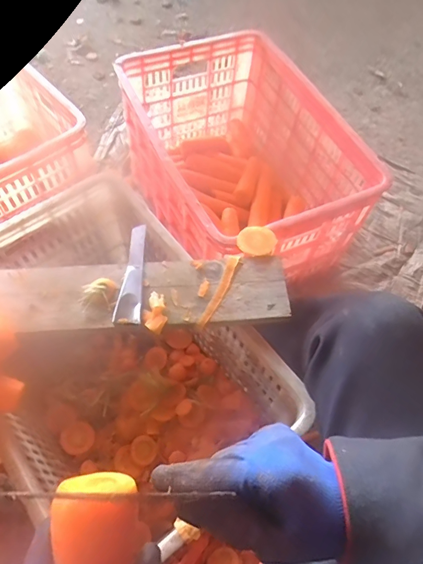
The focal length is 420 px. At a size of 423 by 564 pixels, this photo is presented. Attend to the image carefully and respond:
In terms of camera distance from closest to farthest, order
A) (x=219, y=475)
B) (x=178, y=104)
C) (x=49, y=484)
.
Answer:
(x=219, y=475) → (x=49, y=484) → (x=178, y=104)

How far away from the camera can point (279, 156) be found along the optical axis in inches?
39.04

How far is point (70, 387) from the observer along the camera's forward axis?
806mm

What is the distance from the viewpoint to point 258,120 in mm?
1025

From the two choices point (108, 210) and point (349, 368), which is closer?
point (349, 368)

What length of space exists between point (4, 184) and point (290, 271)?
576mm

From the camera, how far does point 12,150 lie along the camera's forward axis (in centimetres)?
97.2

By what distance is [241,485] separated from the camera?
255 millimetres

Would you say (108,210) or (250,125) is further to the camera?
(250,125)

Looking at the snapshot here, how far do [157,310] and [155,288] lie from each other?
0.038 m

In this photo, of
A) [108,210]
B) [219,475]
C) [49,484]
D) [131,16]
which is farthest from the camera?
[131,16]

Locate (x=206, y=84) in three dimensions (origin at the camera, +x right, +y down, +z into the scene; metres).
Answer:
(-0.013, -0.462, 0.974)

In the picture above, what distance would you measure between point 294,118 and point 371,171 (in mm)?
228

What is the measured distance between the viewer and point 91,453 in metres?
0.758

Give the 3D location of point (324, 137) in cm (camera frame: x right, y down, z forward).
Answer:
(22.3, -28.8, 82.7)

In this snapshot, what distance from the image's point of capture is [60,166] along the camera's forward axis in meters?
0.798

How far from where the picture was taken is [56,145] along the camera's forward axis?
0.762 m

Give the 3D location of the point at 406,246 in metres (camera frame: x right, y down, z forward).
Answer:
(0.471, -0.086, 1.006)

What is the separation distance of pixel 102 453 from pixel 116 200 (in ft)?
1.506

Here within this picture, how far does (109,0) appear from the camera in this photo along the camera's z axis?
142.9 cm

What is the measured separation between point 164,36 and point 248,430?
4.062ft

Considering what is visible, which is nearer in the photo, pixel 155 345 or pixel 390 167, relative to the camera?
pixel 155 345

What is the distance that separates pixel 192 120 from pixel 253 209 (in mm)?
287
